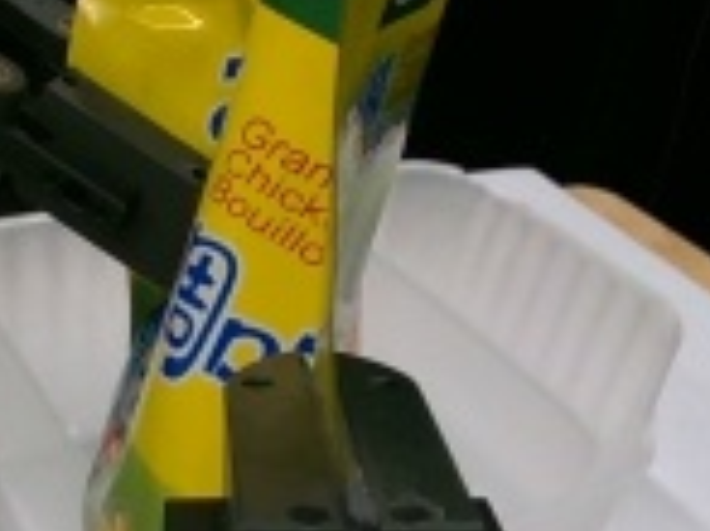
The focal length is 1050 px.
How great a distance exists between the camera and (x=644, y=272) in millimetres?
584

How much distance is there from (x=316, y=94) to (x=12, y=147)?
0.07 m

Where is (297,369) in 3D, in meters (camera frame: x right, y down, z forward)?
(-0.006, 0.011, 0.107)

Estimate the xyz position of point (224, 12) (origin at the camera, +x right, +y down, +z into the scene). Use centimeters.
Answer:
(-2.0, -3.8, 16.3)

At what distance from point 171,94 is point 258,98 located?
60 millimetres

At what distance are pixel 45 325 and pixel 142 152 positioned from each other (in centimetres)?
21.0

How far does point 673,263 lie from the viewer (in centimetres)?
61.3

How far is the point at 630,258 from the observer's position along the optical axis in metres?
0.60

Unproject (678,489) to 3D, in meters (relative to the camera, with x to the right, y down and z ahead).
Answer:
(0.125, 0.089, 0.423)

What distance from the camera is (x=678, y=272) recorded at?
1.946 ft

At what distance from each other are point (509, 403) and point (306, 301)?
10.51 inches

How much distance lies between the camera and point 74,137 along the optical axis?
16.4 centimetres

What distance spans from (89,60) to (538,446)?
0.772 feet

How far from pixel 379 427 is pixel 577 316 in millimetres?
297

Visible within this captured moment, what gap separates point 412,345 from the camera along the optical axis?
1.332ft

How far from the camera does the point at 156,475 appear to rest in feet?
0.42

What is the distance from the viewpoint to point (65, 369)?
0.36 metres

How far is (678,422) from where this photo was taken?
1.519ft
